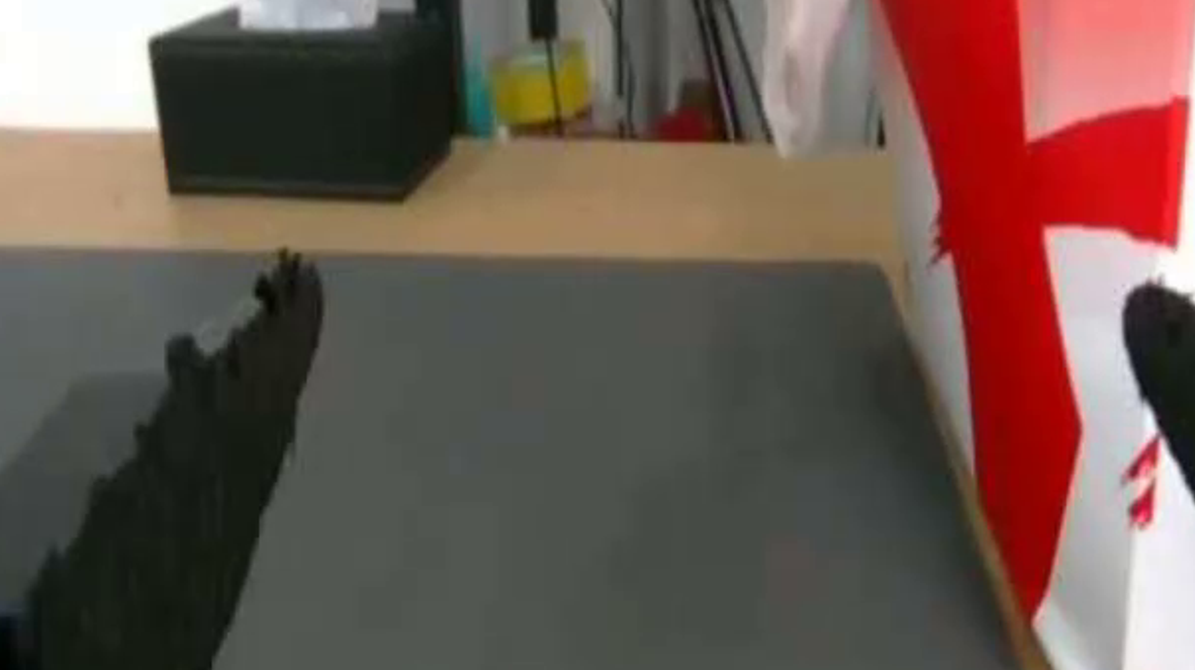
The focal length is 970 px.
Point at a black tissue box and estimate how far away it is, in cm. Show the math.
Location: (274, 115)
Opposite edges: (157, 101), (454, 108)
Apparent size = √((454 - 157)² + (108 - 101)²) = 297 px
Physical size ≈ 22.8 cm
Distance = focal length × physical size / apparent size = 970 × 22.8 / 297 = 74.5 cm
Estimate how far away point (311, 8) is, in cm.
75.2
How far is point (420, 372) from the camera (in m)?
0.53
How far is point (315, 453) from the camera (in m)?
0.47
